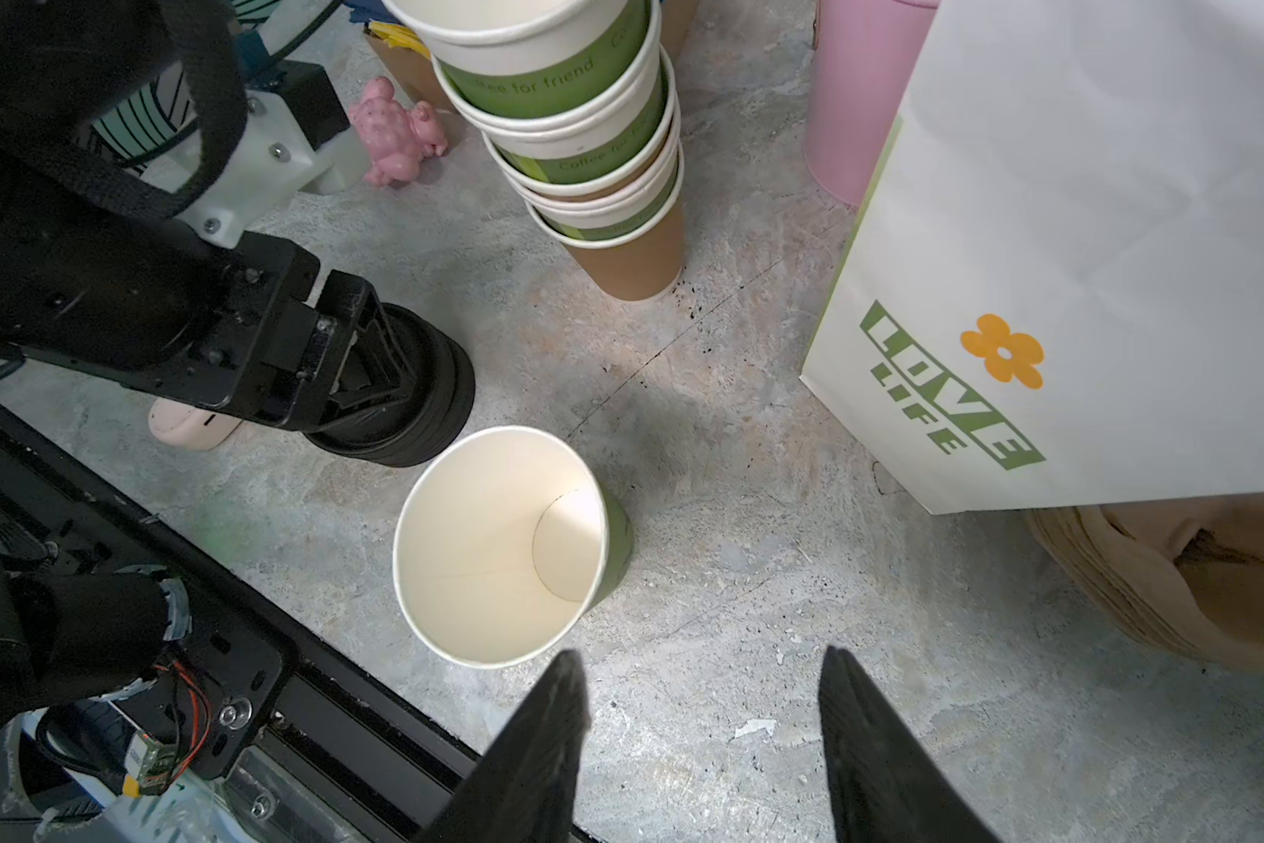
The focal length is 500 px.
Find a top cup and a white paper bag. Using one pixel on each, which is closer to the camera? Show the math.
Top cup: at (529, 29), depth ≈ 14.5 cm
White paper bag: at (1130, 192), depth ≈ 8.8 cm
Comparison: 8.8 < 14.5
Closer to the camera: white paper bag
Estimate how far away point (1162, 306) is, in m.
0.10
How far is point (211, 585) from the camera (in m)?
0.32
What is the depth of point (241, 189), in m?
0.20
